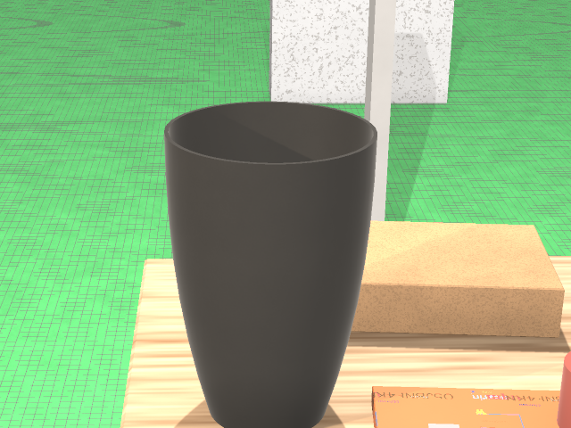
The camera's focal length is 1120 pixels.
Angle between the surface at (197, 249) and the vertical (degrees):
5 deg
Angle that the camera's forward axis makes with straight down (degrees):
69 deg
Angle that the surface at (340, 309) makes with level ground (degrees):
83 deg
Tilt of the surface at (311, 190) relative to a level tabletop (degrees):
89 deg
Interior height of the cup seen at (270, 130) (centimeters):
13.8 centimetres
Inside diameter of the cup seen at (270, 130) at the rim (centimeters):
9.2 centimetres
